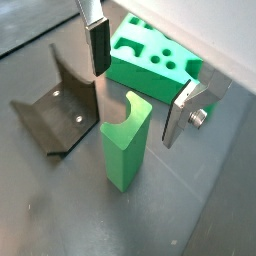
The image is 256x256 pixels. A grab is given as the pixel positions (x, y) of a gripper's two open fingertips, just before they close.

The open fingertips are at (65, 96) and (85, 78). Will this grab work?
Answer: Yes

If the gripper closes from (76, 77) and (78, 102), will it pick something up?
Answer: No

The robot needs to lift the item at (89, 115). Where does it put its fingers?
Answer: [[56, 82], [76, 68]]

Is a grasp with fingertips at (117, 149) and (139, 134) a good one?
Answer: No

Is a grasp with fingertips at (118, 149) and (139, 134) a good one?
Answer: No

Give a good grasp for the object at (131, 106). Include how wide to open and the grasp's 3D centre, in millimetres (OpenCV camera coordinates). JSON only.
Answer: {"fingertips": [[100, 159], [154, 125]], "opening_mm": 80, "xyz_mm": [5, 13, 201]}

